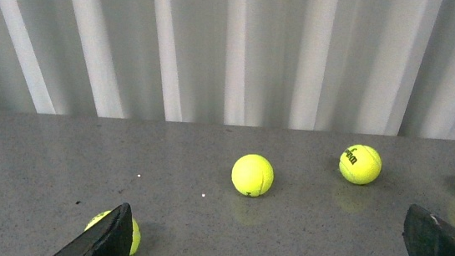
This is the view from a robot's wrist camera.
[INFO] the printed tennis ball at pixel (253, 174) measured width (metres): 0.07
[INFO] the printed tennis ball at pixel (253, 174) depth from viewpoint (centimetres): 51
